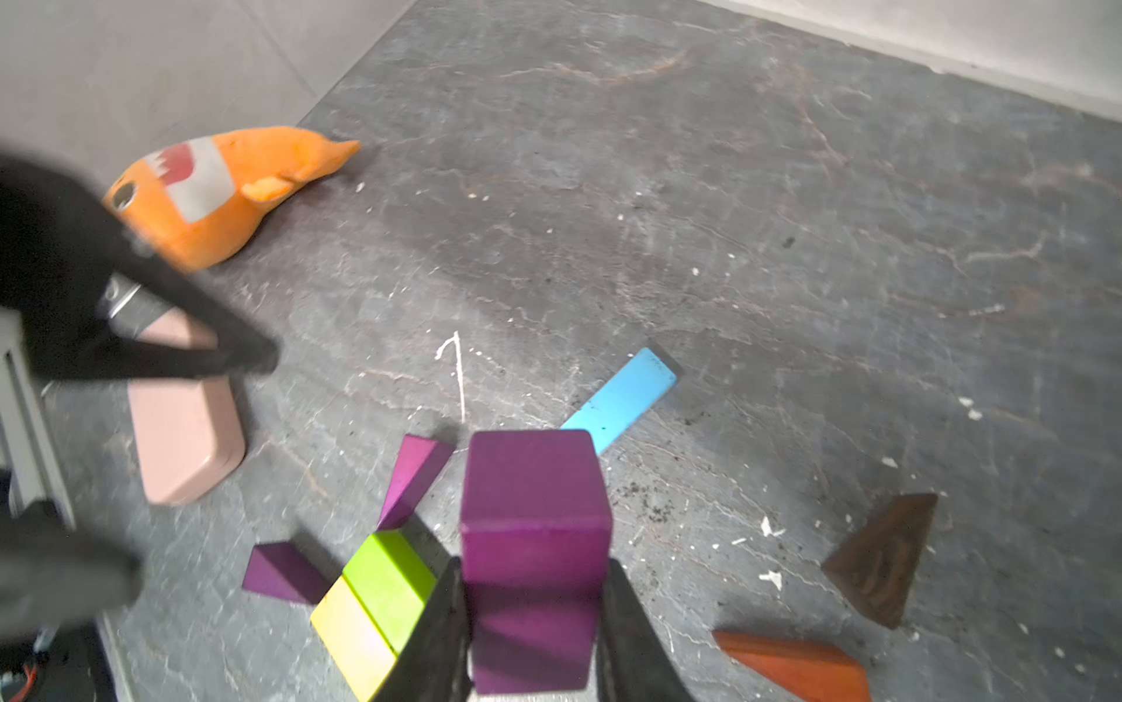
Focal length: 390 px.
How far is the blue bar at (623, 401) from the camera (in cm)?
23.6
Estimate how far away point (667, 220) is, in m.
0.303
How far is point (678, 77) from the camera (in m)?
0.345
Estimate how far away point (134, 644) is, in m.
0.295
